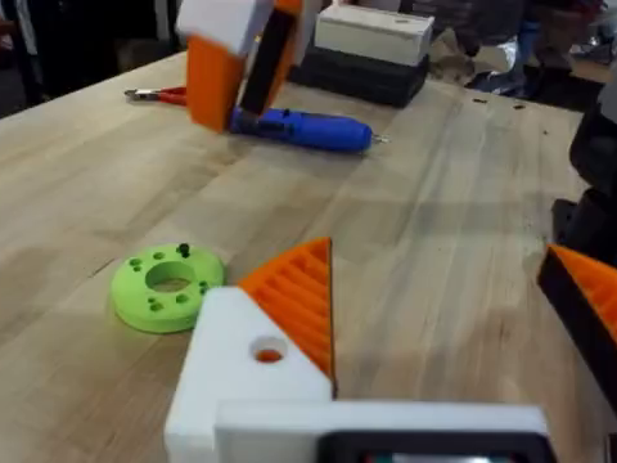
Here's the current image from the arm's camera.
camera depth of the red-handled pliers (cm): 72
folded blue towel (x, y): No folded blue towel visible.
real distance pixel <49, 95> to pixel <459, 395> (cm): 287
